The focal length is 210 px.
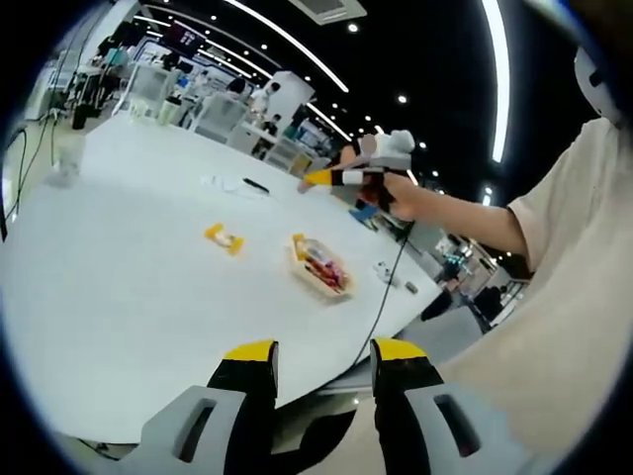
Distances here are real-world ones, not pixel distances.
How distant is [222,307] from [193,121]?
6.702ft

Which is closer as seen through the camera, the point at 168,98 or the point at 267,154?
the point at 168,98

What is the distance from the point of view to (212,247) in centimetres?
36.1

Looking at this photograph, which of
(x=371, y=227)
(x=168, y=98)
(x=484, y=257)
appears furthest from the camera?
(x=484, y=257)

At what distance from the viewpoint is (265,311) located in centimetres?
32.9

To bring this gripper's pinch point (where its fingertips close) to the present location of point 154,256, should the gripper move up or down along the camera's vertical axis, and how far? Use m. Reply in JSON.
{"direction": "up", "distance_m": 0.028}

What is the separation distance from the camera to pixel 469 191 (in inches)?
153.97

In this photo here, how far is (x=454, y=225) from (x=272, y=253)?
1.269ft

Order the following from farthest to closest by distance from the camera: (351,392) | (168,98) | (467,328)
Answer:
(168,98), (467,328), (351,392)

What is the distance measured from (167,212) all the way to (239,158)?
2.449 feet

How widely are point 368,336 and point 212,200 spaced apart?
0.517m

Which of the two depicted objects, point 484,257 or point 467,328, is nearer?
point 467,328

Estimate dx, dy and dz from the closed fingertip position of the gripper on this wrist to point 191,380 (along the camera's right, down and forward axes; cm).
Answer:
(-13.9, 10.1, 3.6)

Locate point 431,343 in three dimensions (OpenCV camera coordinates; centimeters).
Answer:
(27.8, 25.4, 42.8)

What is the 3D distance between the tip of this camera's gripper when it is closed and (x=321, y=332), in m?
0.276

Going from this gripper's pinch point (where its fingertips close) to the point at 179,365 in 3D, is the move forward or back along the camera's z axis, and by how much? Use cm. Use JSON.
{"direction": "forward", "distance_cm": 4.0}

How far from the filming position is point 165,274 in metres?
0.243

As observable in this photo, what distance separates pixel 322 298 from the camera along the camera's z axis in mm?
467

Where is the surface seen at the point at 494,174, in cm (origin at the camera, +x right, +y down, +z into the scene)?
(326.0, -126.9, 278.2)

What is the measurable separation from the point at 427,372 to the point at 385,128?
18.508 feet

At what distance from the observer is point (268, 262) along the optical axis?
1.460 feet

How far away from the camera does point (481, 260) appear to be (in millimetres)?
4021

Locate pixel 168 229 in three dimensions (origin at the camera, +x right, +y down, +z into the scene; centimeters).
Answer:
(-27.8, -2.4, 31.1)

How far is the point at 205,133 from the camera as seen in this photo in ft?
5.336

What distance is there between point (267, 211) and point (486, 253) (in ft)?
17.930

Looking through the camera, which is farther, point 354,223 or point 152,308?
point 354,223

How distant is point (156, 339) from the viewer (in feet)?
0.546
